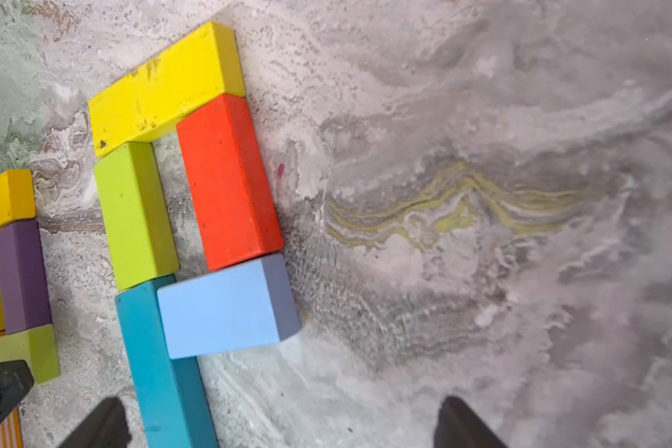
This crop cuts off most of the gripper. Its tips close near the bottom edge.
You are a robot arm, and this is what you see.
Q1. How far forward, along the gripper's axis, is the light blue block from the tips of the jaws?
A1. Around 6.5 centimetres

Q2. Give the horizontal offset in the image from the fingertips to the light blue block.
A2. 2.0 centimetres left

